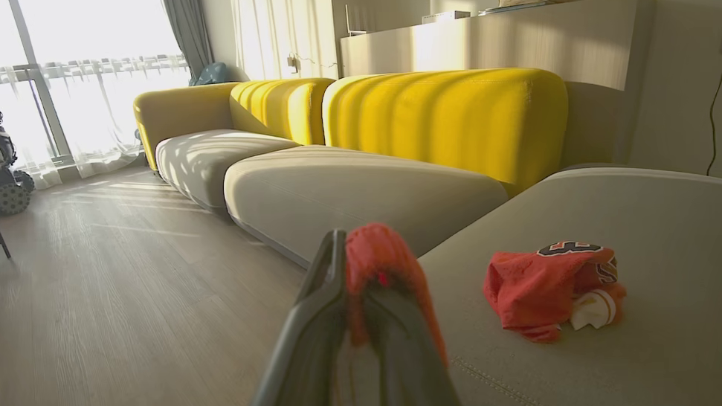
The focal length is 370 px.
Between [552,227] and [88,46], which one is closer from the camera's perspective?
[552,227]

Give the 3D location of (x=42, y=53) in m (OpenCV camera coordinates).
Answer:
(-2.574, -1.213, 2.862)

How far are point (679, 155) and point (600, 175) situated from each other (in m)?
0.450

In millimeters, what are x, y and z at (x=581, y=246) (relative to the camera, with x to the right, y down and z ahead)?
(292, 58, 480)

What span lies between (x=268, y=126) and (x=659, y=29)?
6.684 feet

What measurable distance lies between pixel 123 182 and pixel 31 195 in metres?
0.676

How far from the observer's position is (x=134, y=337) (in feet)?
3.725

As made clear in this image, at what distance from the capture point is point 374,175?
4.039 feet

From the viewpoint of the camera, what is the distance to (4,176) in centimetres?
240.8

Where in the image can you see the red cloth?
[381,253]

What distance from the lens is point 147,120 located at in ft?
8.516

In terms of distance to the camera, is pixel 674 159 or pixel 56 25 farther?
pixel 56 25

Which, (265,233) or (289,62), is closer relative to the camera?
(265,233)

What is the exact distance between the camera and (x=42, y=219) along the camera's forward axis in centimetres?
225.3

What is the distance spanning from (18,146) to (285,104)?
237.6 centimetres

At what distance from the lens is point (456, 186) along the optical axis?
3.673 ft

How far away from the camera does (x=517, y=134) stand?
3.852 feet

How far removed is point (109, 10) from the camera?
10.151 feet
